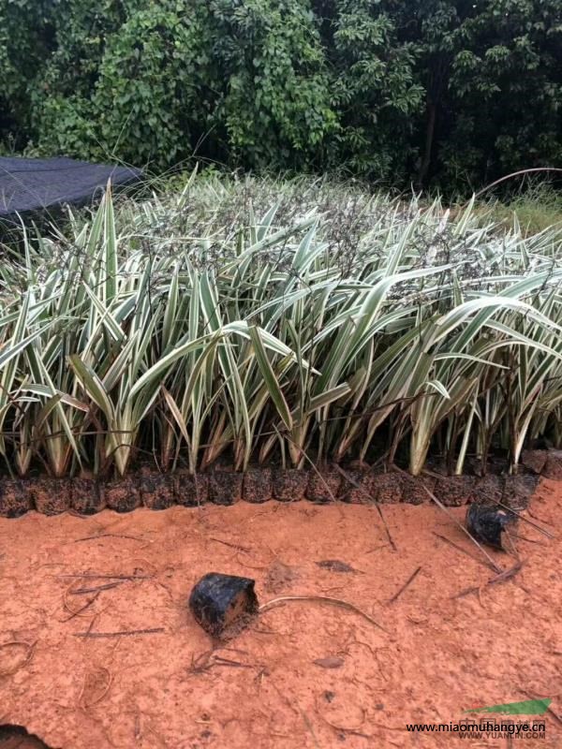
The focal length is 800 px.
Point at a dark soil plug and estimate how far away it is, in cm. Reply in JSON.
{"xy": [223, 603], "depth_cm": 103.5}
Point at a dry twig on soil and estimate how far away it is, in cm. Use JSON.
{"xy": [321, 600], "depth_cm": 110.9}
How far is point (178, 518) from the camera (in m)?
1.27
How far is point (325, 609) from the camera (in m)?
1.10
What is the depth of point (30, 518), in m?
1.24
